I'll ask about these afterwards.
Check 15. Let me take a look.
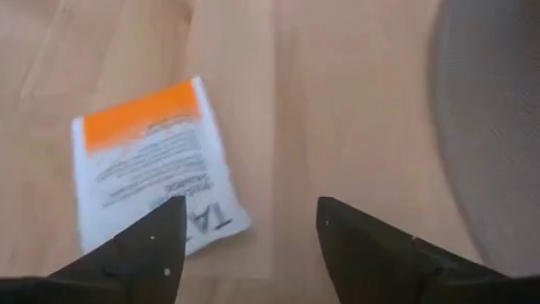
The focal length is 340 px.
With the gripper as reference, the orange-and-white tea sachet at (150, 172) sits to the left.
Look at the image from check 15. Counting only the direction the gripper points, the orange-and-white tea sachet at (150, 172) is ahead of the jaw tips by 1.4 inches.
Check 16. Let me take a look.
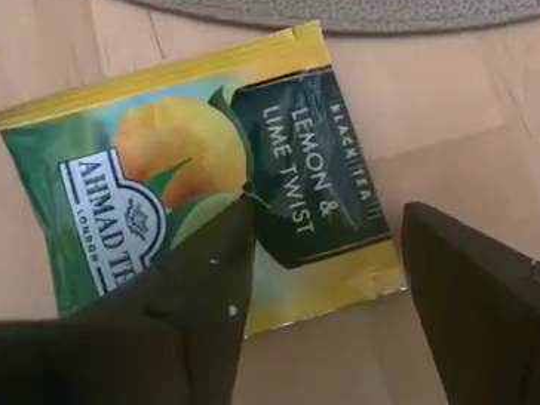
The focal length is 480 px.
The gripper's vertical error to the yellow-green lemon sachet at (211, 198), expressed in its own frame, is 0.3 inches up.
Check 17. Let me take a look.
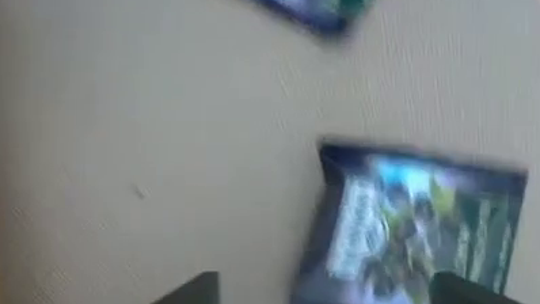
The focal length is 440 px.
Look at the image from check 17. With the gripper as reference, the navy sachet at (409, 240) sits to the right.
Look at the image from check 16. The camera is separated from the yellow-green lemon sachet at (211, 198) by 4.0 inches.
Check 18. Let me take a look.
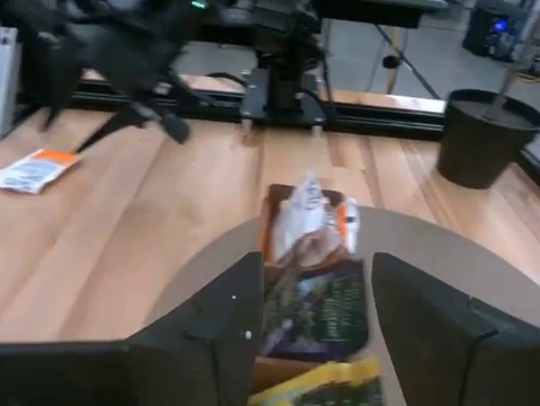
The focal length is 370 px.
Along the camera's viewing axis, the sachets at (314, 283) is 10.0 inches out.
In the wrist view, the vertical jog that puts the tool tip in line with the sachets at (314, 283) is 3.3 inches down.
